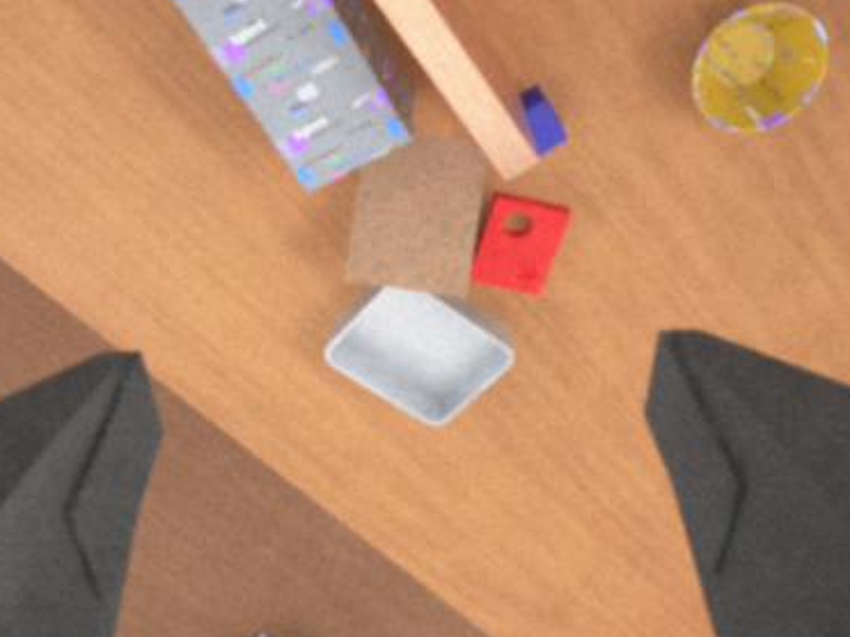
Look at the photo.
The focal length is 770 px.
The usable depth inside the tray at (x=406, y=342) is 2.7 cm.
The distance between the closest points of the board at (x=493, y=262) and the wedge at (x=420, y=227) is 0.6 cm.
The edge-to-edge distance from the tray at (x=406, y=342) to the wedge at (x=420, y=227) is 0.6 cm.
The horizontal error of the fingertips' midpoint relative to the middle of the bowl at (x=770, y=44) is 22.6 cm.
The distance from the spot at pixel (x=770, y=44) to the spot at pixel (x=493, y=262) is 23.7 cm.
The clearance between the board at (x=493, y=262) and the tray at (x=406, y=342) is 1.8 cm.
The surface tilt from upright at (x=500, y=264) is 90°.
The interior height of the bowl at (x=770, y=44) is 3.0 cm.
